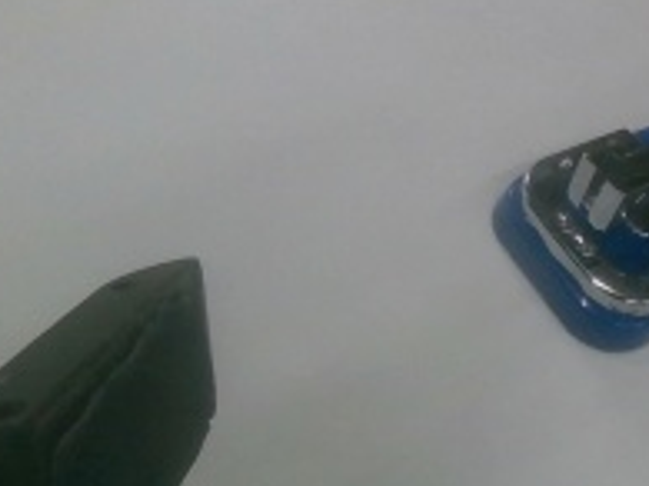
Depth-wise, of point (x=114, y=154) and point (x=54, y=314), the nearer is point (x=54, y=314).
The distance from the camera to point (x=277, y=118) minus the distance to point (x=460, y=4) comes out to -3.8 cm.
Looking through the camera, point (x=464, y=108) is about 23.3 cm away.
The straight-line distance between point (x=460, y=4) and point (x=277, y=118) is 9.1 cm.
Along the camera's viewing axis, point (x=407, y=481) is 16.1 cm out.
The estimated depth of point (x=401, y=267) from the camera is 19.5 cm.
